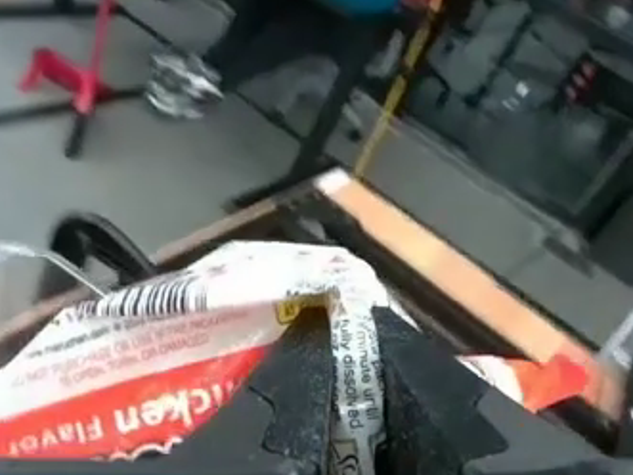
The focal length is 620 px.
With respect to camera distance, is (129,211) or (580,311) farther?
(580,311)

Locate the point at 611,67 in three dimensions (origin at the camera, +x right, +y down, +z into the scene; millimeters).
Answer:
(1392, -804, 2976)

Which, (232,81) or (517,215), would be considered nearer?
(232,81)

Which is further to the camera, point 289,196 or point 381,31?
point 381,31

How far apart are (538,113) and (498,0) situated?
0.604 m

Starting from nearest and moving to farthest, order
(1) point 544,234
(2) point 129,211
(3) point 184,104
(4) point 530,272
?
1. (2) point 129,211
2. (3) point 184,104
3. (4) point 530,272
4. (1) point 544,234

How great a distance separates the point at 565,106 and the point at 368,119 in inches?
39.32

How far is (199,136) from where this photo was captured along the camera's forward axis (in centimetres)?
233.1

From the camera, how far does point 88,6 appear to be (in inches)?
110.43

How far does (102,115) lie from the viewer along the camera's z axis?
84.97 inches

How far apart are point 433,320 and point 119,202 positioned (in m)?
1.494

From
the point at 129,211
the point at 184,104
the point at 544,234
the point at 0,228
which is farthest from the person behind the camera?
the point at 544,234

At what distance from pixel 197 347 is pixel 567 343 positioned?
0.557 m

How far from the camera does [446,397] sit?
73 millimetres

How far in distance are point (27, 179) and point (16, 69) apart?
2.150 ft

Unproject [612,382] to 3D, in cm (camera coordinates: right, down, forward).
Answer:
(26.8, 13.1, 57.7)

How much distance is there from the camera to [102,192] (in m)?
1.826

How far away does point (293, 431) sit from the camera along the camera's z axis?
0.210 ft

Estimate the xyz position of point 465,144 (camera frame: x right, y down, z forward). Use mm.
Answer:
(810, -508, 3420)

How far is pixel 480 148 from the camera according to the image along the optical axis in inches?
132.80

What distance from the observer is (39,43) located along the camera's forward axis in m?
2.376

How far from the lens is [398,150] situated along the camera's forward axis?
121.34 inches

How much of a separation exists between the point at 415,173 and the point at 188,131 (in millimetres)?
1142
